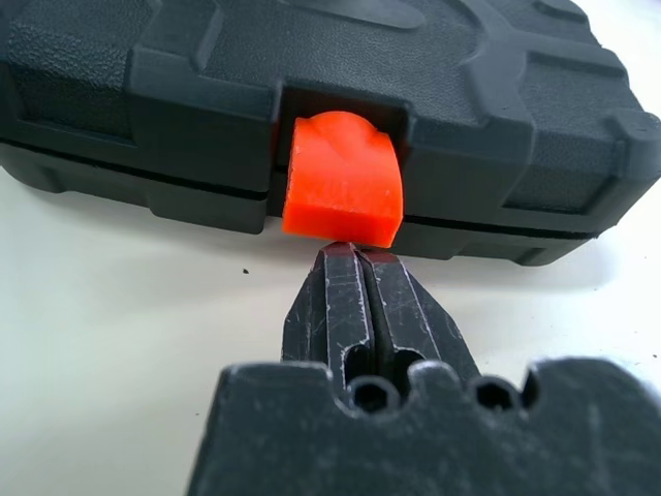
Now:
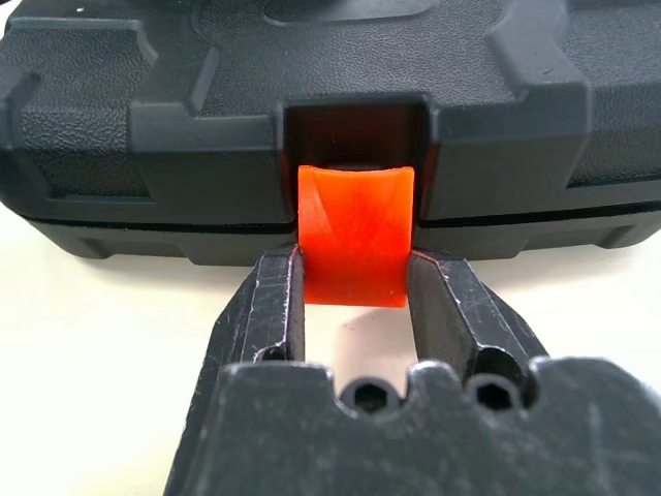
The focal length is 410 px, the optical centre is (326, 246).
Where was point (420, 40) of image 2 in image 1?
[408, 54]
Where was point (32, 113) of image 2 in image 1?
[22, 28]
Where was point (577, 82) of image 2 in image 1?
[527, 122]
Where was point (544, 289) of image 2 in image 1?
[466, 291]
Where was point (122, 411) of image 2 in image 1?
[62, 346]
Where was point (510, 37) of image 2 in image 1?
[481, 71]
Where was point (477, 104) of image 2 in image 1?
[448, 121]
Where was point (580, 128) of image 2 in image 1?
[522, 160]
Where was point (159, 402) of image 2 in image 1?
[103, 342]
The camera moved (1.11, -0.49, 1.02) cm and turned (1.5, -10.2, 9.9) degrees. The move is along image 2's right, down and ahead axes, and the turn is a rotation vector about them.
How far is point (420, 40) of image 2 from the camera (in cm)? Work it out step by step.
Same point in image 1: (408, 54)
Lens distortion: small
Corrected for the turn = (408, 54) rotated by (-1.5, 10.2, -9.9) degrees = (450, 41)
Shift in x = 450 - 420 = 30 px
Pixels from centre = 450 - 326 = 124 px
Depth = (focal length * move right - pixels from centre * move ahead) / shift = (410 * 1.11 - 124 * 1.02) / 30 = (455.1 - 126.48) / 30 = 328.62 / 30 = 11.0 cm
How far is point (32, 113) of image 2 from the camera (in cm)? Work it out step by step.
Same point in image 1: (22, 28)
Lens distortion: small
Corrected for the turn = (22, 28) rotated by (-1.5, 10.2, -9.9) degrees = (98, 107)
Shift in x = 98 - 32 = 66 px
Pixels from centre = 98 - 326 = -228 px
Depth = (focal length * move right - pixels from centre * move ahead) / shift = (410 * 1.11 - (-228) * 1.02) / 66 = (455.1 - (-232.56)) / 66 = 687.66 / 66 = 10.4 cm
